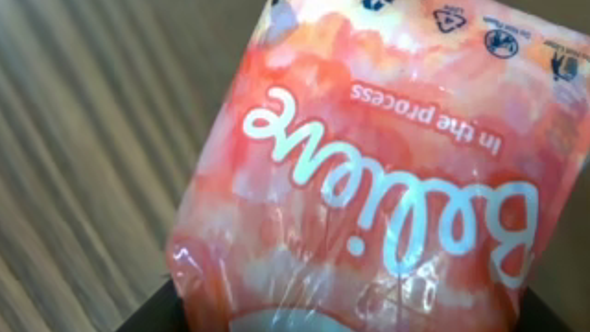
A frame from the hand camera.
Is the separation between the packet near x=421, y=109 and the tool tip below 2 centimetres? No.
